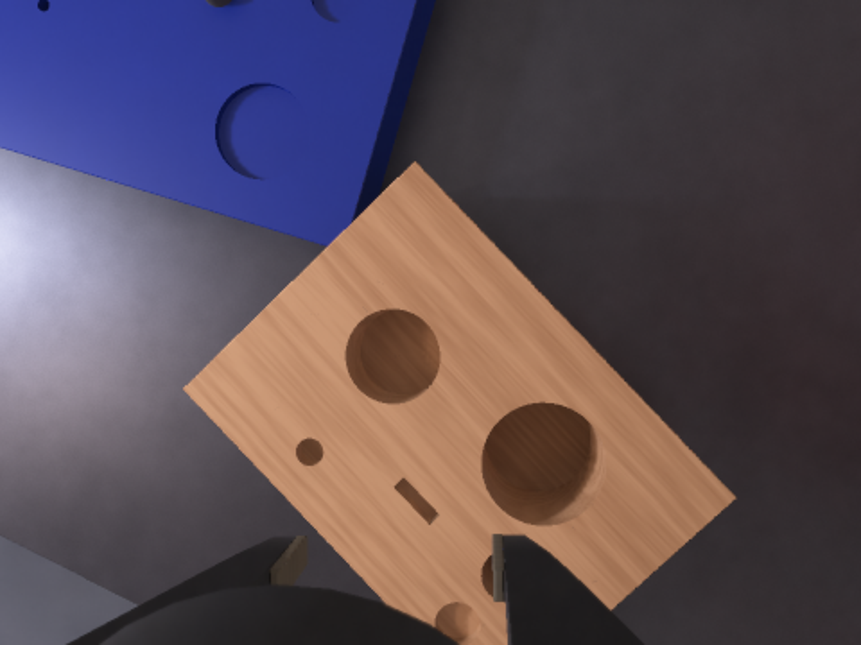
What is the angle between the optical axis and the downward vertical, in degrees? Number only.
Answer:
7
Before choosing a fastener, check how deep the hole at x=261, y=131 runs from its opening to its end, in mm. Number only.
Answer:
4
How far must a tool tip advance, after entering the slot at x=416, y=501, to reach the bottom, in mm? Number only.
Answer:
6
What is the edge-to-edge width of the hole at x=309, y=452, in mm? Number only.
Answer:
12
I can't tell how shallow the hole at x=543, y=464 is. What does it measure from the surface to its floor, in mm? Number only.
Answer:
46
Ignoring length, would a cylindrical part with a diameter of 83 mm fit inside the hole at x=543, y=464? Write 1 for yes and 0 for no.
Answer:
0
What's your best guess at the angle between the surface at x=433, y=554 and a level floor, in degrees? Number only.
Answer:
0
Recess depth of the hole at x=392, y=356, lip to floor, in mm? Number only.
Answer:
26
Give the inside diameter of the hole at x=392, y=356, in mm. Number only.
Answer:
40
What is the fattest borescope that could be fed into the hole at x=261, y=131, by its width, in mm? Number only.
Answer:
47
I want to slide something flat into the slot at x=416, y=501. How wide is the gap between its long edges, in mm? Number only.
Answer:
6
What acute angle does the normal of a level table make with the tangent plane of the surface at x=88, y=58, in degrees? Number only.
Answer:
90
